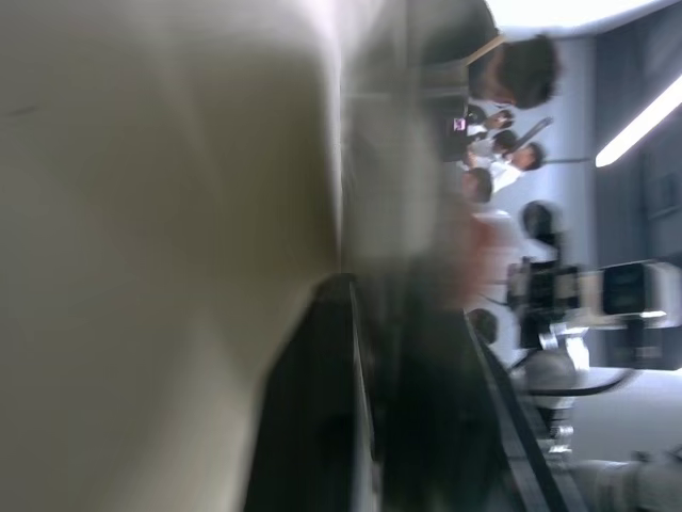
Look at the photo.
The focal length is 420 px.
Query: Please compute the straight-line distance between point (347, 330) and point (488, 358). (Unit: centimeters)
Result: ~2.4 centimeters.
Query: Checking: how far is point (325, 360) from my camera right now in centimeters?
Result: ~6.5 centimeters.
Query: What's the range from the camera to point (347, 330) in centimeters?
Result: ~6.9 centimeters.
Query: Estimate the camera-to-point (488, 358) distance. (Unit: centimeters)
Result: ~7.0 centimeters.
